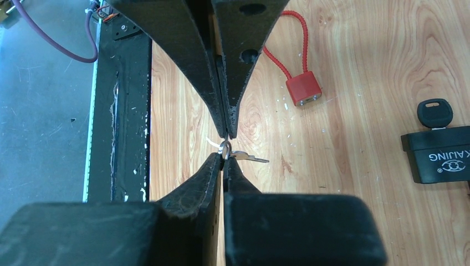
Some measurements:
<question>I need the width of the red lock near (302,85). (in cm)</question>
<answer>3.4</answer>
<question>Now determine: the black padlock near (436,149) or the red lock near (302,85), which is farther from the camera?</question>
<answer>red lock</answer>
